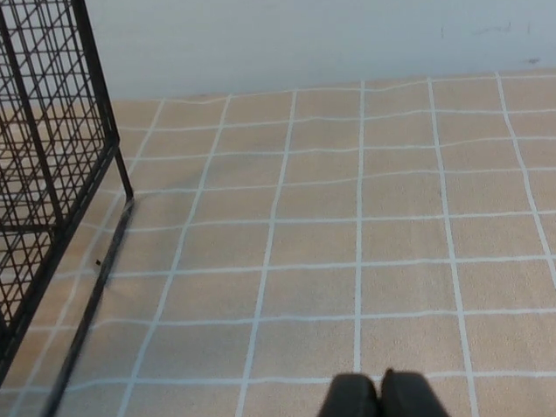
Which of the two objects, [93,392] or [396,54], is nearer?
[93,392]

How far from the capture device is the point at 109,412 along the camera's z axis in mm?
349

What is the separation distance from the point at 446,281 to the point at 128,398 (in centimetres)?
16.3

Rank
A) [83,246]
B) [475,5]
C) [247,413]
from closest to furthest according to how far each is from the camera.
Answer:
[247,413] < [83,246] < [475,5]

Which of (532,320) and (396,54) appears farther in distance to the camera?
(396,54)

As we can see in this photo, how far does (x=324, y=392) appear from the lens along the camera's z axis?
0.34 metres

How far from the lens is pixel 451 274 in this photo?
0.40m

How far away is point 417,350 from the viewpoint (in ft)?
1.17

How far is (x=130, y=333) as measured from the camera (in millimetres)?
391

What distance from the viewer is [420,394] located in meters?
0.10

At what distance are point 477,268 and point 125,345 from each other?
179 mm

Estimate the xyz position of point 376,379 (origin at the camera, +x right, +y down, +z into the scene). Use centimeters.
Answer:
(4.3, 7.5, 34.5)

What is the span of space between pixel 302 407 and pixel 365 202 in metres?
0.16

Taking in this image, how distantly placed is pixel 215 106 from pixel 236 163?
8.7cm

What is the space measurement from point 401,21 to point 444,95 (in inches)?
2.49

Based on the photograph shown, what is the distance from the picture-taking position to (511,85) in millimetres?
569

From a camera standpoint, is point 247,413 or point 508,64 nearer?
point 247,413

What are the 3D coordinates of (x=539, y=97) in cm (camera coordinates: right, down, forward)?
(18.5, -7.9, 54.8)

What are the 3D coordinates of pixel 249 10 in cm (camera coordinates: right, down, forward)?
(-2.0, -14.3, 58.0)

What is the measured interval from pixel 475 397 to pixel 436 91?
0.979 ft

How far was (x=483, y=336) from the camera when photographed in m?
0.36

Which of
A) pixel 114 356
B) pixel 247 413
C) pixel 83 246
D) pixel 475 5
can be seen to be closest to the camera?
pixel 247 413

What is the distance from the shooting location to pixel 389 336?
1.205 feet
